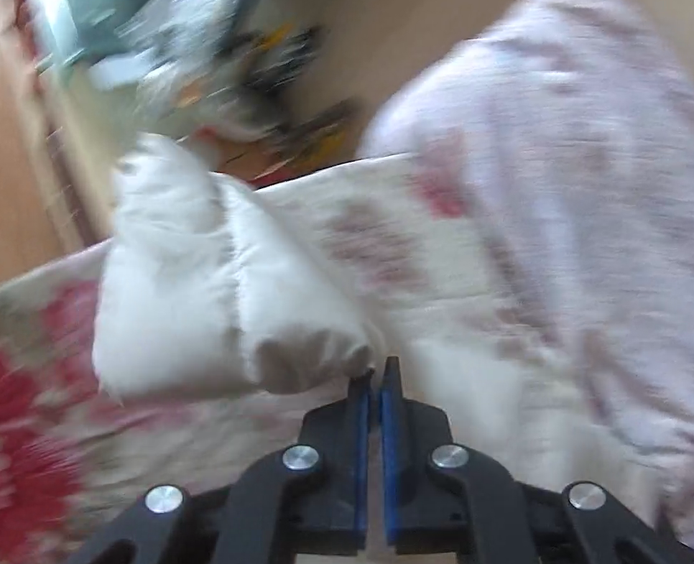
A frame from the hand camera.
Q: Less than 29 centimeters between the lens and the surface at [95, 526]? Return a boolean.
A: True
Q: i need the depth for the surface at [620, 207]
A: Roughly 40.7 centimeters.
Q: Which is the far one, the surface at [154, 17] or the surface at [664, 442]?
A: The surface at [154, 17].
